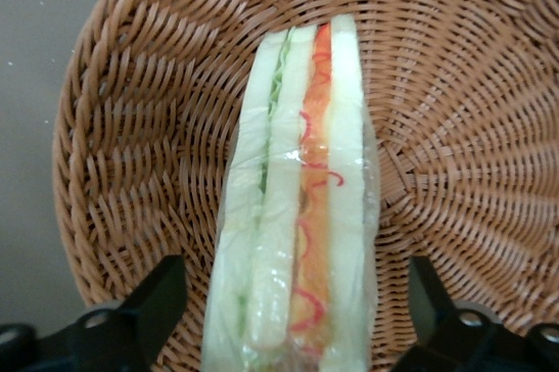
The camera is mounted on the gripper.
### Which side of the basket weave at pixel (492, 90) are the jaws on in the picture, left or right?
left

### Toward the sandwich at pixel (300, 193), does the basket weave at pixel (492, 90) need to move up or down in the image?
down

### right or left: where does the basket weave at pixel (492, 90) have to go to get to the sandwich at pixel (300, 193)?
left

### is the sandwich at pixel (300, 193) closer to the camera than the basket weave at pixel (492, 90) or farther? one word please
closer

